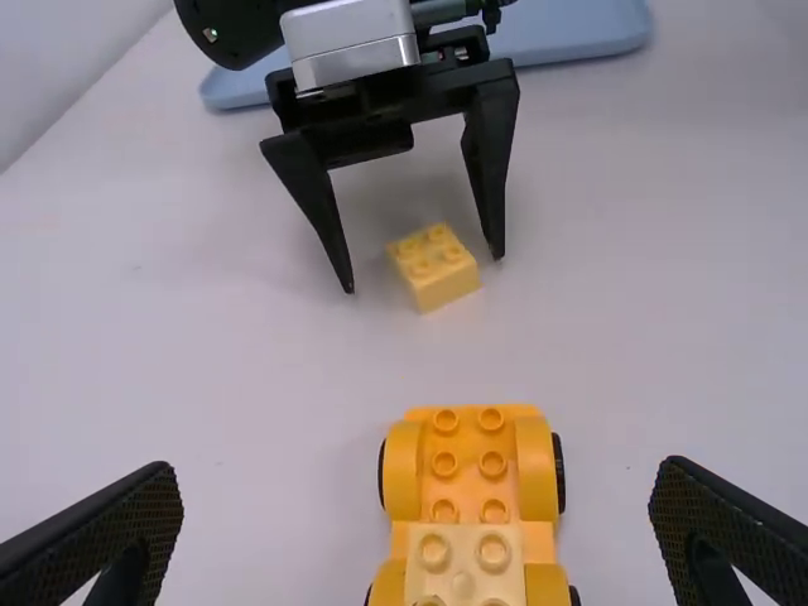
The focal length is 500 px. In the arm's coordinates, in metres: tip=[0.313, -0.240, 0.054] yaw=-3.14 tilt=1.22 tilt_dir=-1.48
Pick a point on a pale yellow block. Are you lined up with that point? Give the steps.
Pale yellow block: at (462, 564)
Where the gripper would land, going straight down: (462, 564)
Error right in the image ~ 0.000 m
Error up in the image ~ 0.000 m
Image right, in the arm's axes = (cos(yaw), sin(yaw)) = (cos(-3.14), sin(-3.14)) = (-1.000, -0.002)
Image up, in the arm's axes = (-sin(yaw), cos(yaw)) = (0.002, -1.000)
Move = error right * image right + error up * image up = 0.000 * (-1.000, -0.002) + 0.000 * (0.002, -1.000) = (0.000, 0.000) m
New position = tip + move = (0.313, -0.240) + (0.000, 0.000) = (0.313, -0.240) m
Distance to move = sqrt(0.000**2 + 0.000**2) = 0.000 m
Lined up (within 0.02 m)? 0.000 < 0.02, so yes
